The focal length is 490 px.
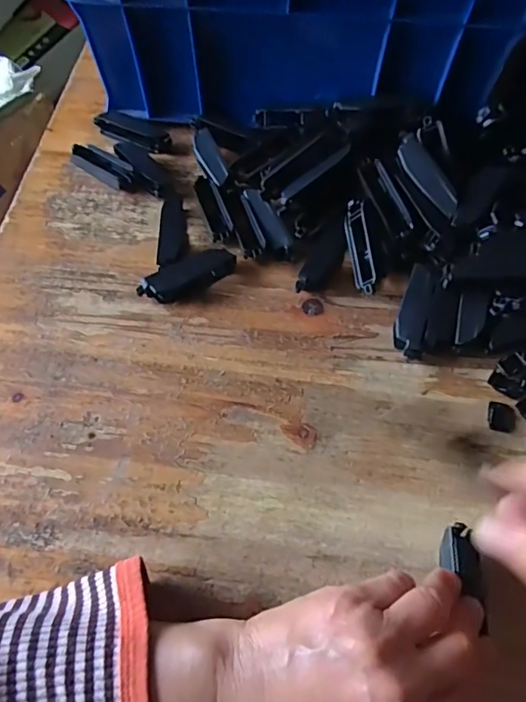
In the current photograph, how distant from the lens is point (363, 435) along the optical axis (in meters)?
0.322

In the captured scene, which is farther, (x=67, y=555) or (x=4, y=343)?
(x=4, y=343)

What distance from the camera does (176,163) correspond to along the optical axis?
43.4cm

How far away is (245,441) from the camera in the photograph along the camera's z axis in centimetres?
31.9

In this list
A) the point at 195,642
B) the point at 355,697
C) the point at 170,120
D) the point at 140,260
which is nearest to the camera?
the point at 355,697

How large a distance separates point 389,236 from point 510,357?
0.389 ft

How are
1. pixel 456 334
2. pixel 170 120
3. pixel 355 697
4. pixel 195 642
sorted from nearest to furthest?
pixel 355 697 < pixel 195 642 < pixel 456 334 < pixel 170 120

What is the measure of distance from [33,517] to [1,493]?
0.089ft

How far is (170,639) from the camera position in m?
0.220

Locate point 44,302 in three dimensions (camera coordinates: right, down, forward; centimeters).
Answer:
(-16.5, -3.6, 36.6)

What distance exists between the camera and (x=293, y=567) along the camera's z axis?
0.932 ft

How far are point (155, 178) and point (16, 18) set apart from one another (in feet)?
3.357

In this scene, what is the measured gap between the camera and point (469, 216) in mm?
364

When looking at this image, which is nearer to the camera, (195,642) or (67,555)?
(195,642)

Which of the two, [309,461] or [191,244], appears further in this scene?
[191,244]

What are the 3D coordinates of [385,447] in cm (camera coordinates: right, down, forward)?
(7.8, 6.2, 31.9)

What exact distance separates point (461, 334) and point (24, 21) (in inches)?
48.62

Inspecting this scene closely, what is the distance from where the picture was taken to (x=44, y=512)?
0.296 m

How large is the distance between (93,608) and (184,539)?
0.066m

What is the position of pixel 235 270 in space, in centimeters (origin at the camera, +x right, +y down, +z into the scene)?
(-2.2, -6.1, 37.8)

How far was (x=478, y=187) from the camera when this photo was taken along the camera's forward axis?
371 millimetres

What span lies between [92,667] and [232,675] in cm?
6.2

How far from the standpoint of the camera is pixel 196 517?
0.967 feet
